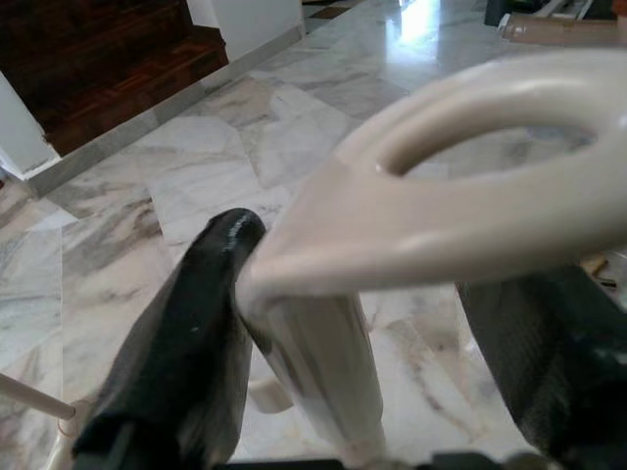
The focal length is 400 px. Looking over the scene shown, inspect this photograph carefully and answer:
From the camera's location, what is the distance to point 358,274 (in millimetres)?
63

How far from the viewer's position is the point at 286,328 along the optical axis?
2.76 inches

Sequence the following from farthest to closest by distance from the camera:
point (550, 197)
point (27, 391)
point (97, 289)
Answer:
point (97, 289), point (27, 391), point (550, 197)

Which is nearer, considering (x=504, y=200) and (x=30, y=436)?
(x=504, y=200)

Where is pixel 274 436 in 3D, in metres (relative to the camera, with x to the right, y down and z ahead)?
(-0.063, 0.375, 0.720)

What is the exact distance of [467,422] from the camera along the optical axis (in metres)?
0.70

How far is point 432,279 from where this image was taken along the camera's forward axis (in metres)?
0.06

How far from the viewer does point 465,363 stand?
2.523ft

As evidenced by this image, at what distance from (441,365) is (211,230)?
79.0 centimetres

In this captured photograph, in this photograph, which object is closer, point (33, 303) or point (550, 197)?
point (550, 197)

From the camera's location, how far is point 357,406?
100 millimetres

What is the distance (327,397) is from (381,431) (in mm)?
60

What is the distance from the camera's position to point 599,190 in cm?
4.9

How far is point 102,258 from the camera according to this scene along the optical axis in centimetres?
113.4

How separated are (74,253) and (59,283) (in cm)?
11.5

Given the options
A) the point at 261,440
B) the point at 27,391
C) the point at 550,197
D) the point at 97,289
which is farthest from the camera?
the point at 97,289

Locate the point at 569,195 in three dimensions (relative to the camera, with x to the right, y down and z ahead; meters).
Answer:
(0.033, -0.004, 0.051)

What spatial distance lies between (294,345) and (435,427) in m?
0.74

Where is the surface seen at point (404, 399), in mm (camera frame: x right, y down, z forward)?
(176, 317, 741)

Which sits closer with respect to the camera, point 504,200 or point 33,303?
point 504,200

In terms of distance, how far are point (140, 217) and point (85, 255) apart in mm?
185

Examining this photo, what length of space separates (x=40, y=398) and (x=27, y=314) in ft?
2.28

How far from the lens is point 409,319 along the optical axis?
0.85 meters
